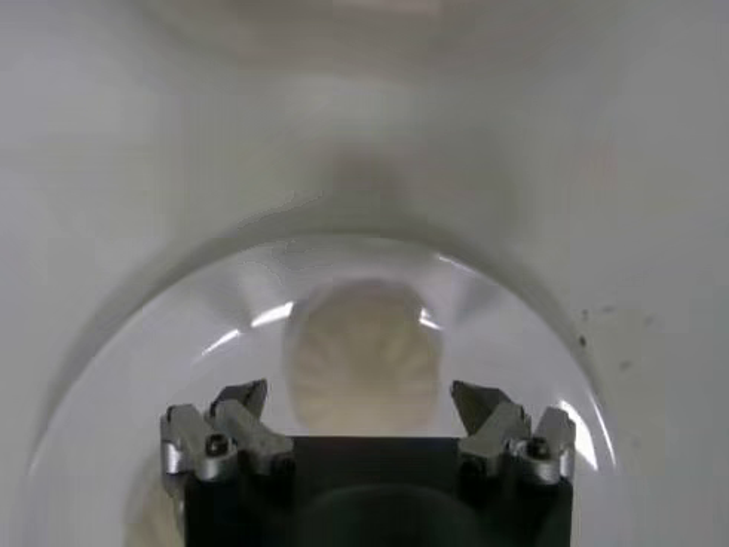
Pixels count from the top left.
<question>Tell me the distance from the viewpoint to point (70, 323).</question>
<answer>It's about 24.5 centimetres away.</answer>
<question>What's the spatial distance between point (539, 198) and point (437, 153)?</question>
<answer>Around 6.8 centimetres.</answer>
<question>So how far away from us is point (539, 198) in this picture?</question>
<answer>About 29.6 centimetres.</answer>
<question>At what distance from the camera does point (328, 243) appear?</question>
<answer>Estimated at 25.0 centimetres.</answer>
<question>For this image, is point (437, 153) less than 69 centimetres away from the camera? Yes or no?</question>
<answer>yes</answer>
